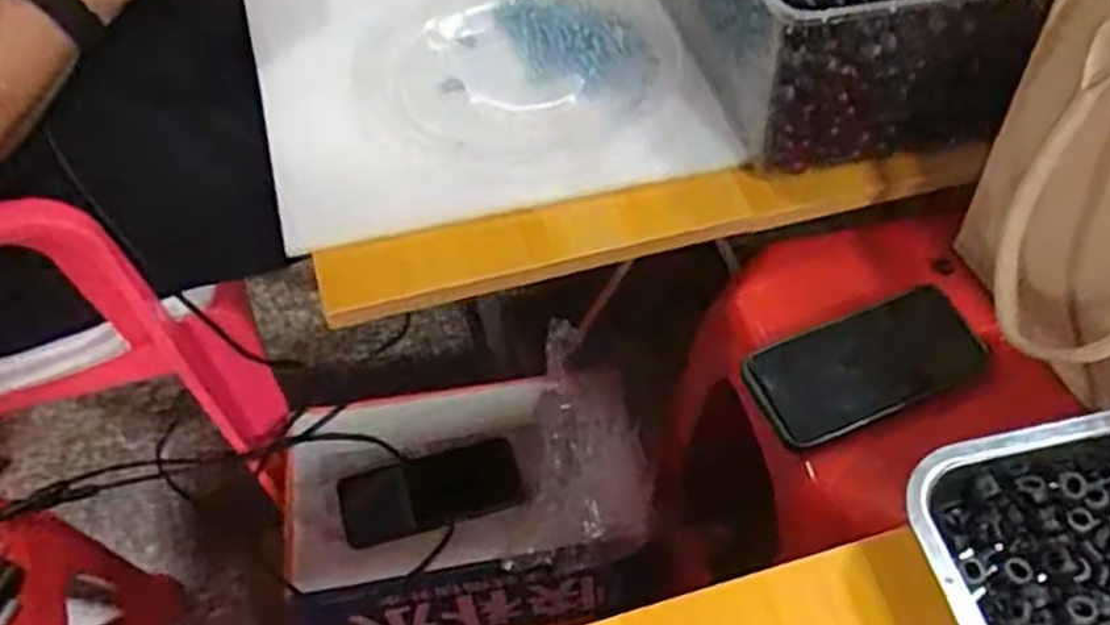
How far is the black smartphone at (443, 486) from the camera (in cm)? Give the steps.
Opposite edges: (340, 514), (519, 467)
Physical size across the line of sight ≈ 17.4 cm
Size in pixels = √((519 − 340)² + (514 − 467)²) = 185 px
Focal length ≈ 920 px
Distance = focal length × physical size ÷ size in pixels = 920 × 17.4 ÷ 185 = 86.5 cm
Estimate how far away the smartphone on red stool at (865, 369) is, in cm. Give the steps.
Opposite edges: (758, 408), (967, 323)
Physical size across the line of sight ≈ 15.0 cm
Size in pixels = √((967 − 758)² + (408 − 323)²) = 226 px
Distance = focal length × physical size ÷ size in pixels = 920 × 15.0 ÷ 226 = 61.1 cm
